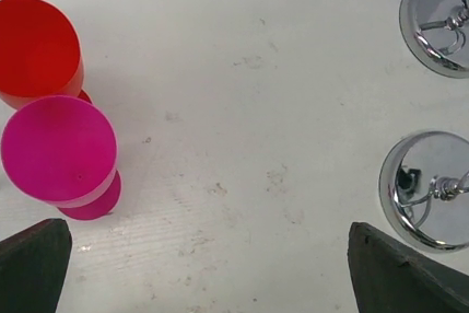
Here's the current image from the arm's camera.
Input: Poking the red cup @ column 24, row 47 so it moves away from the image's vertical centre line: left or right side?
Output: right
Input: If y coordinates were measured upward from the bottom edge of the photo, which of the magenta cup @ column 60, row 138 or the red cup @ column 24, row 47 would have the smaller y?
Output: the magenta cup
